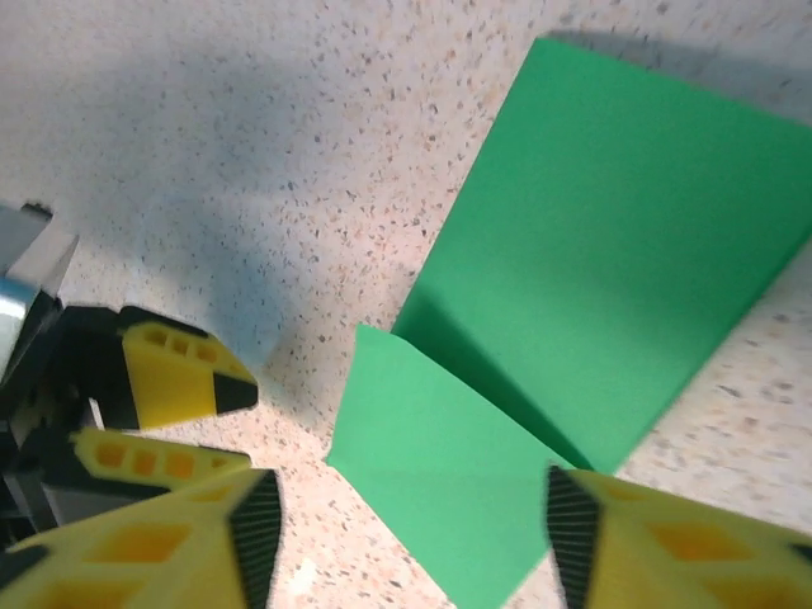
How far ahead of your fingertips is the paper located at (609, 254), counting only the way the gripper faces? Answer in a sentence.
The paper located at (609, 254) lies ahead of the gripper tips, along the gripper axis, by 7.5 centimeters.

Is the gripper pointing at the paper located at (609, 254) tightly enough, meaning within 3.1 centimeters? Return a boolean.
False

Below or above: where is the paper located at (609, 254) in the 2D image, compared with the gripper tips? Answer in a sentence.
The paper located at (609, 254) appears above the gripper tips in the 2D image.

